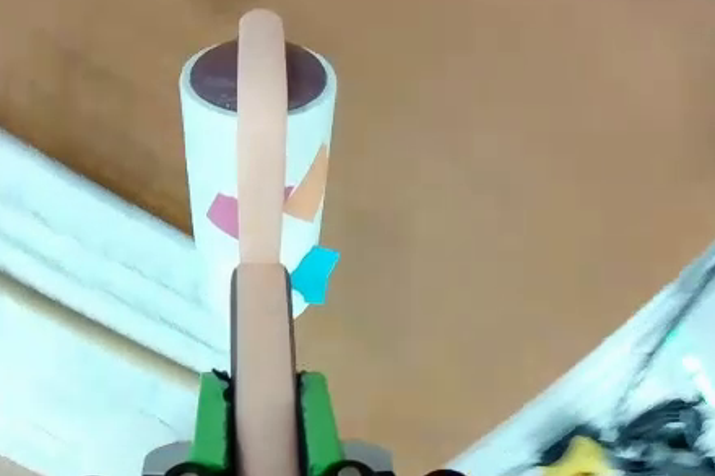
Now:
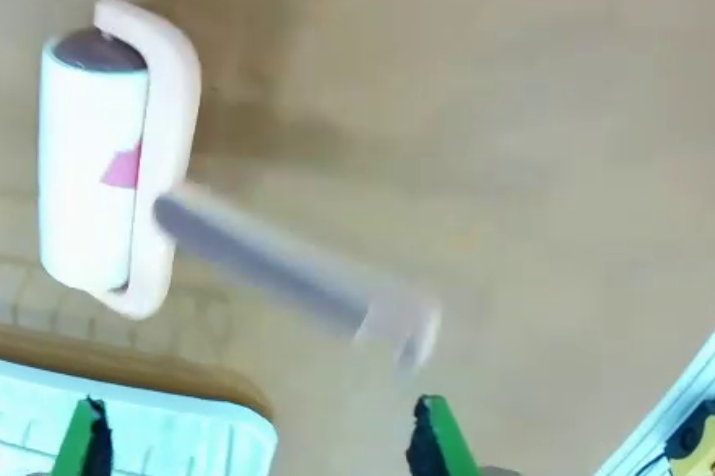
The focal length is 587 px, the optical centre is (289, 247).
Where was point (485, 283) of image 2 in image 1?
[474, 245]
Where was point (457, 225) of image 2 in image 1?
[475, 196]
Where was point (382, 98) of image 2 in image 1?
[468, 96]
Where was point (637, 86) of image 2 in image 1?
[614, 147]
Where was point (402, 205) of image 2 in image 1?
[447, 169]
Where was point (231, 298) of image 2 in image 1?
hidden
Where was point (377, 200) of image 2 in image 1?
[434, 160]
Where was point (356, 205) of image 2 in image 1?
[419, 159]
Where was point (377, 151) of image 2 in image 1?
[449, 128]
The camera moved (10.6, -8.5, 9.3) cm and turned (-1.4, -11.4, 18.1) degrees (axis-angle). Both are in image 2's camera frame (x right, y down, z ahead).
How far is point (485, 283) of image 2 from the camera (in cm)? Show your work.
In image 1: (474, 245)
Lens distortion: small
Corrected for the turn = (474, 245) rotated by (1.4, 11.4, -18.1) degrees = (598, 148)
Shift in y = 148 - 283 = -135 px
Pixels from centre = 148 - 247 = -99 px
Depth = (focal length * move down - pixels from centre * move ahead) / shift = (587 * (-8.5) - (-99) * 9.3) / (-135) = (-4989.5 - (-920.7)) / (-135) = -4068.8 / (-135) = 30.1 cm
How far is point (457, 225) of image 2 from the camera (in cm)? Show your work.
In image 1: (475, 196)
Lens distortion: small
Corrected for the turn = (475, 196) rotated by (1.4, 11.4, -18.1) degrees = (582, 97)
Shift in y = 97 - 225 = -128 px
Pixels from centre = 97 - 247 = -150 px
Depth = (focal length * move down - pixels from centre * move ahead) / shift = (587 * (-8.5) - (-150) * 9.3) / (-128) = (-4989.5 - (-1395)) / (-128) = -3594.5 / (-128) = 28.1 cm
